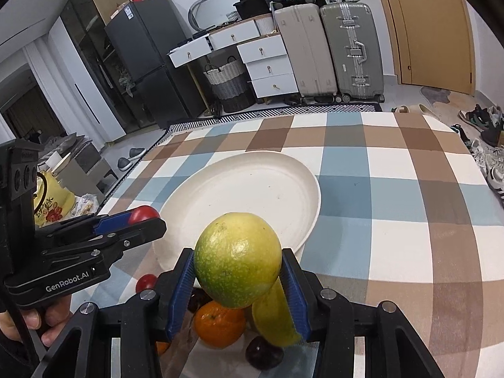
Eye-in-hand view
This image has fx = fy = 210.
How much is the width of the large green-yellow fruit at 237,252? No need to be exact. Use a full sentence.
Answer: A grasp on the large green-yellow fruit at 237,252 requires a jaw opening of about 5 centimeters.
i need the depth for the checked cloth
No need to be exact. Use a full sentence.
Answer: Relative to the camera, the checked cloth sits at a depth of 18 centimeters.
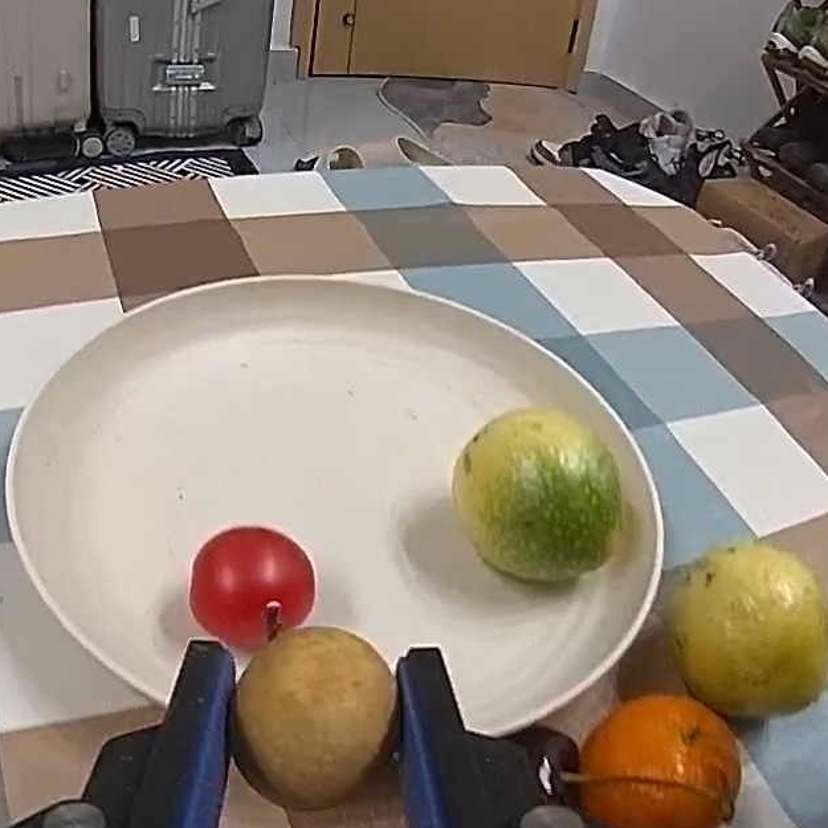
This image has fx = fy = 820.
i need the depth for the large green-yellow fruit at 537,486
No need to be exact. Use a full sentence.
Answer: Relative to the camera, the large green-yellow fruit at 537,486 sits at a depth of 25 centimeters.
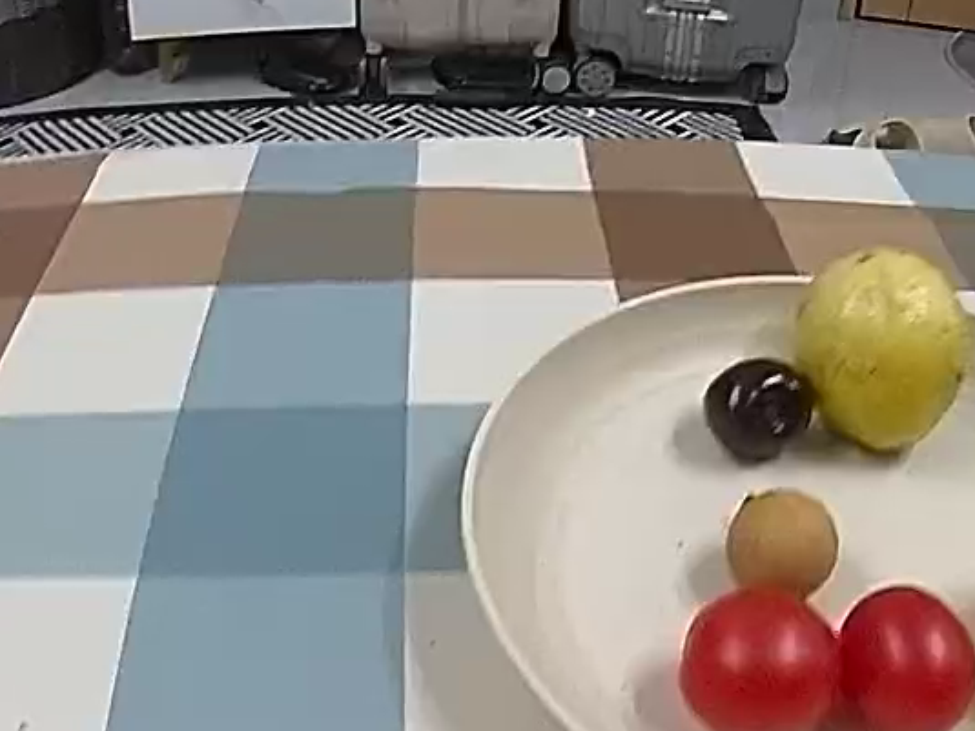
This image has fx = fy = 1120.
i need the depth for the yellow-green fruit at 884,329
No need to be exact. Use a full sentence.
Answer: Relative to the camera, the yellow-green fruit at 884,329 sits at a depth of 32 centimeters.
